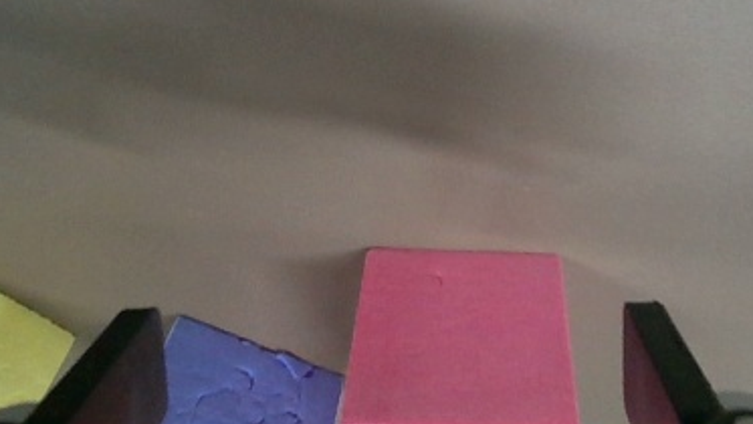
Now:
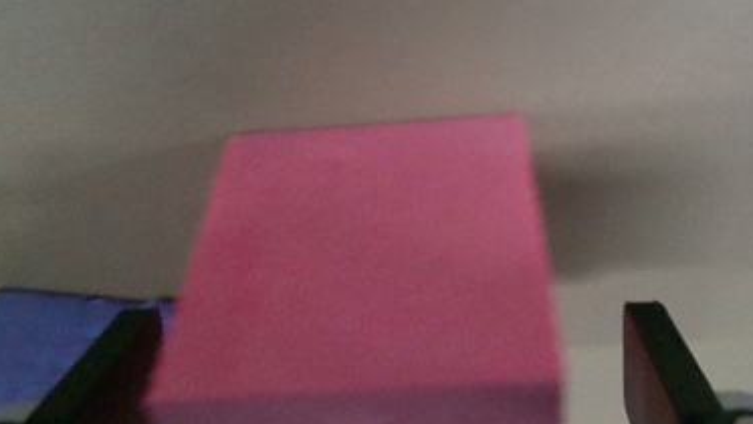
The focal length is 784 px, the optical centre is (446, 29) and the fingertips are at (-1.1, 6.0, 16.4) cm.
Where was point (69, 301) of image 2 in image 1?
[228, 338]
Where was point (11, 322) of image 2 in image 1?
[189, 342]
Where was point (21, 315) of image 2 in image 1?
[195, 339]
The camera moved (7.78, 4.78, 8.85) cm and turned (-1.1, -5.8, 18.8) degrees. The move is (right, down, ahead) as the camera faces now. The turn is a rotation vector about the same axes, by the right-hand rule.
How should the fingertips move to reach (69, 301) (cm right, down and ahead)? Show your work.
Same point in image 1: (228, 338)
Lens distortion: small
Corrected for the turn = (228, 338) rotated by (1.1, 5.8, -18.8) degrees = (417, 356)
Parallax in x = 417 − 69 = 348 px
Pixels from centre = 417 − 446 = -29 px
Depth = (focal length × move right − pixels from centre × move ahead) / parallax = (784 × 7.78 − (-29) × 8.85) / 348 = (6099.52 − (-256.65)) / 348 = 6356.17 / 348 = 18.3 cm
Right of the camera = (x − centre x) × depth / focal length = (69 − 446) × 18.3 / 784 = -8.8 cm
Down from the camera = (y − centre y) × depth / focal length = (301 − 29) × 18.3 / 784 = 6.3 cm
From the fingertips = (right, down, depth) − fingertips = (-8.8, 6.3, 18.3) − (-1.1, 6.0, 16.4) = (-7.7, 0.3, 1.9) cm
If I closed now, would that point be between the fingertips? no
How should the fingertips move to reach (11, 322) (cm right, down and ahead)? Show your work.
Same point in image 1: (189, 342)
Lens distortion: small
Corrected for the turn = (189, 342) rotated by (1.1, 5.8, -18.8) degrees = (382, 370)
Parallax in x = 382 − 11 = 371 px
Pixels from centre = 382 − 446 = -64 px
Depth = (focal length × move right − pixels from centre × move ahead) / parallax = (784 × 7.78 − (-64) × 8.85) / 371 = (6099.52 − (-566.4)) / 371 = 6665.92 / 371 = 18.0 cm
Right of the camera = (x − centre x) × depth / focal length = (11 − 446) × 18.0 / 784 = -10.0 cm
Down from the camera = (y − centre y) × depth / focal length = (322 − 29) × 18.0 / 784 = 6.7 cm
From the fingertips = (right, down, depth) − fingertips = (-10.0, 6.7, 18.0) − (-1.1, 6.0, 16.4) = (-8.9, 0.7, 1.6) cm
If I closed now, would that point be between the fingertips? no
